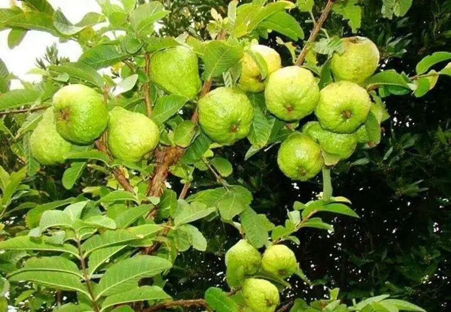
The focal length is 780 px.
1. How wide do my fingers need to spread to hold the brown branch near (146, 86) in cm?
0.8 cm.
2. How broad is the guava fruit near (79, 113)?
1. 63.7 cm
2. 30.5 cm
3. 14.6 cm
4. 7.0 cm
4.
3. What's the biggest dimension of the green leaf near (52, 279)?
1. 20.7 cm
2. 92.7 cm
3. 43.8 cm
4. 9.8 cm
4.
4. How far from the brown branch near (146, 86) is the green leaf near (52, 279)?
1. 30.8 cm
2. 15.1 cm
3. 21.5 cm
1.
